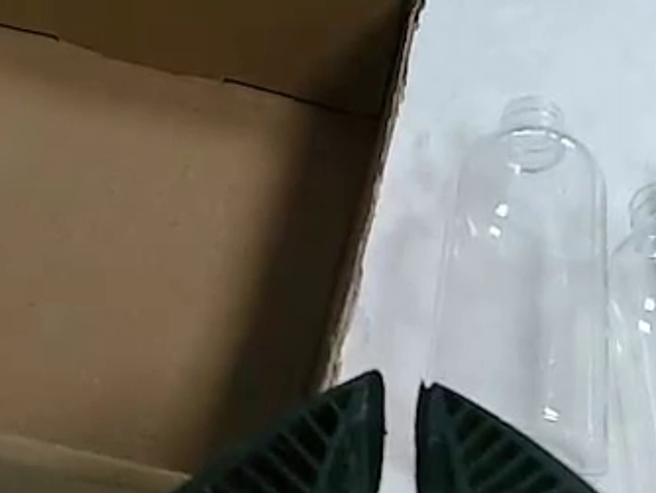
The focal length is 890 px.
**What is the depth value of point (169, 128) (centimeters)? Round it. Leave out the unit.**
26

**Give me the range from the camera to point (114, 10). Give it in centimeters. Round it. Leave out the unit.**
26

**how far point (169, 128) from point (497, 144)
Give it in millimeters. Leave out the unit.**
98

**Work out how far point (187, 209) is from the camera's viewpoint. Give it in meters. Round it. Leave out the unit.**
0.24

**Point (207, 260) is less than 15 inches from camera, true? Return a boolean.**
true

